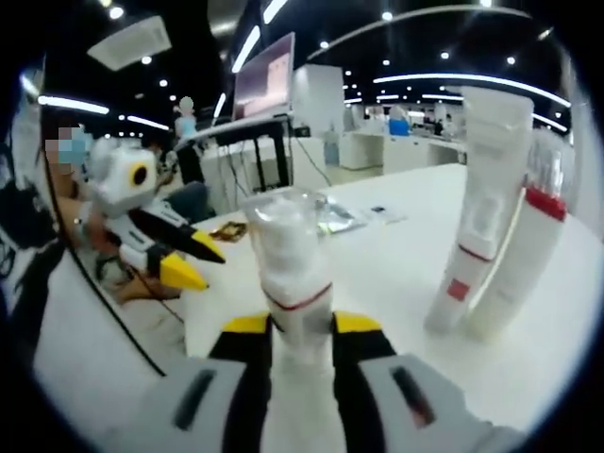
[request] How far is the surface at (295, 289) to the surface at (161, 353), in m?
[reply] 0.171
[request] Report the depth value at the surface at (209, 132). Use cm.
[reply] 32.3
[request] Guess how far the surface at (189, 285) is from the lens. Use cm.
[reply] 16.0
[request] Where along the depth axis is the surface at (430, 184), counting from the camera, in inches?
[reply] 18.3
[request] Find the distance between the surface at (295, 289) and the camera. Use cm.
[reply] 8.2
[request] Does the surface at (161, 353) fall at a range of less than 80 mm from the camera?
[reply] No
